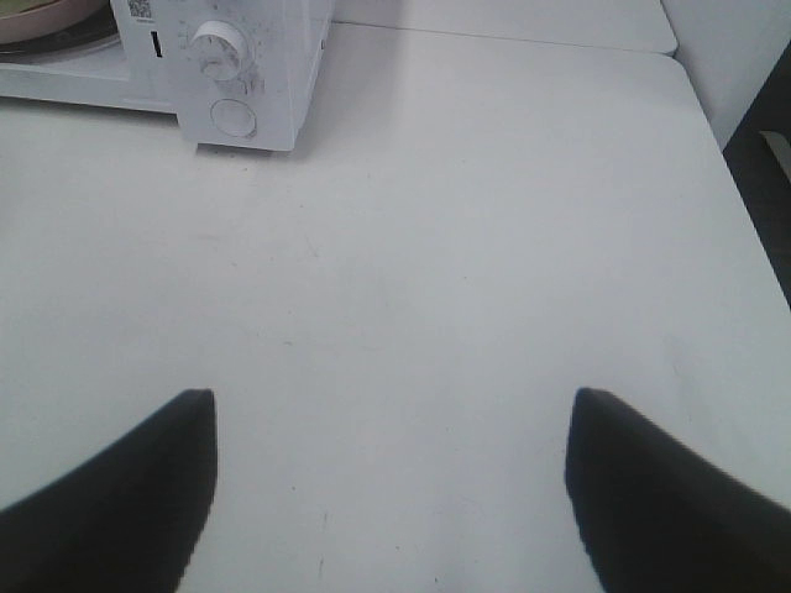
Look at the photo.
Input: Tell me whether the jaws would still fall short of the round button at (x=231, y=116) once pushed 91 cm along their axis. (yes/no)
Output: No
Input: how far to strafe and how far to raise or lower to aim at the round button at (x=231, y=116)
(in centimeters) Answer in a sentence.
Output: You'd go 12.2 cm left and 1.3 cm up.
